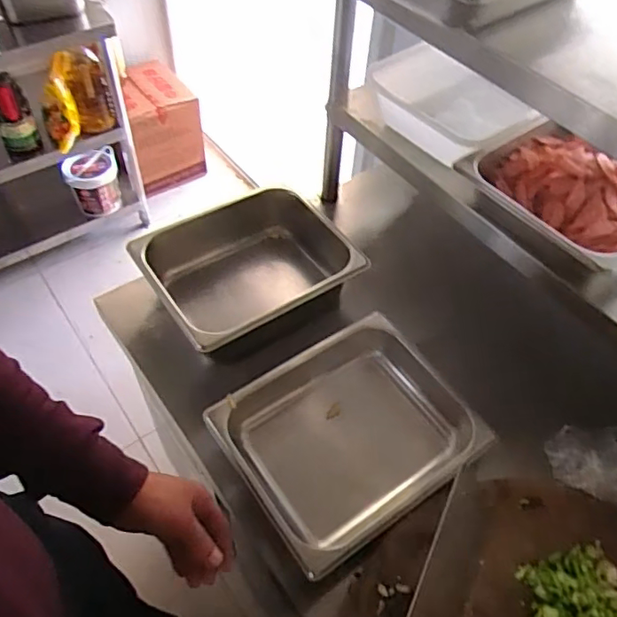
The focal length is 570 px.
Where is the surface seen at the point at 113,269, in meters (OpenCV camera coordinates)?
(-0.678, -0.134, 1.982)

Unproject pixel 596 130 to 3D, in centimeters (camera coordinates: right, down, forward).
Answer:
(32.7, -20.2, 65.0)

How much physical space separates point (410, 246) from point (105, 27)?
3.709ft

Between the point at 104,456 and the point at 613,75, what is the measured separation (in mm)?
701

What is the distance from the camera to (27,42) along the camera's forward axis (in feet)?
5.158

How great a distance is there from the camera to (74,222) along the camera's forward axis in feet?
6.396

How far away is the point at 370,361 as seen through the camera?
0.913 meters

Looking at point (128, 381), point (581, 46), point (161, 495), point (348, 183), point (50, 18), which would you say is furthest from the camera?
point (128, 381)

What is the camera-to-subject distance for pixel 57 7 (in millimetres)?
1550

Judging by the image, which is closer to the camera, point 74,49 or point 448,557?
point 448,557

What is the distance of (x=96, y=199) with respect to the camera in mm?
1926

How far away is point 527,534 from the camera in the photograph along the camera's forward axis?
27.86 inches

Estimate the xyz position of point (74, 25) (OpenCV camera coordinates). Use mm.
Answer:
(-640, -776, 1567)

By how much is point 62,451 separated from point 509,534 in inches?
20.82

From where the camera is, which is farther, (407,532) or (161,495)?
(407,532)

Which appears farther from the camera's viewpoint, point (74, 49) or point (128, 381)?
point (128, 381)

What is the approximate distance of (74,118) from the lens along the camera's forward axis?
171.8 cm

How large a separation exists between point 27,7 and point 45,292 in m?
0.869

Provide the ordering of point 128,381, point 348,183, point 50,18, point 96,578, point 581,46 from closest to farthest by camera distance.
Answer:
1. point 581,46
2. point 348,183
3. point 96,578
4. point 50,18
5. point 128,381

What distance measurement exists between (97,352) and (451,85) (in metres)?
1.372

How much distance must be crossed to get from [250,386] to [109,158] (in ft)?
4.517

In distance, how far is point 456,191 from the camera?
0.878m

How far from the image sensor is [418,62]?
95.7 cm
